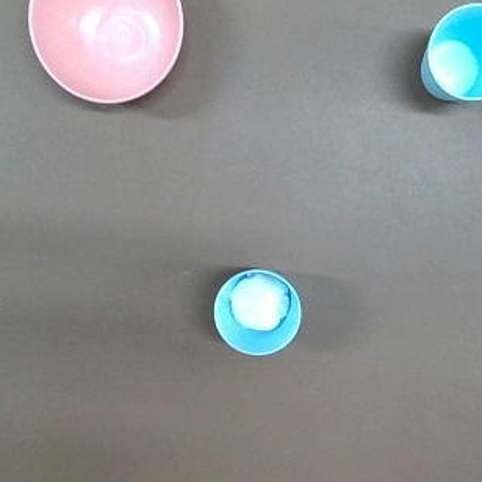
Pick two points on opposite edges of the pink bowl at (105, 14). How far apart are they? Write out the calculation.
True size ≈ 13.2 cm
Opposite edges: (28, 20), (182, 20)
Apparent size = 182 − 28 = 154 px
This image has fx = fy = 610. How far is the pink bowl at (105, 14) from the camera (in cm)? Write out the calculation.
Depth = focal length × true size ÷ apparent size = 610 × 13.2 ÷ 154 = 52.3 cm
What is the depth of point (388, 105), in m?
0.569
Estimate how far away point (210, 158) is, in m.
0.581
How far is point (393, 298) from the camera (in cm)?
60.4
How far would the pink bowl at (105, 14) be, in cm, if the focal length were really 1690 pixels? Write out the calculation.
Depth = focal length × true size ÷ apparent size = 1690 × 13.2 ÷ 154 = 144.9 cm
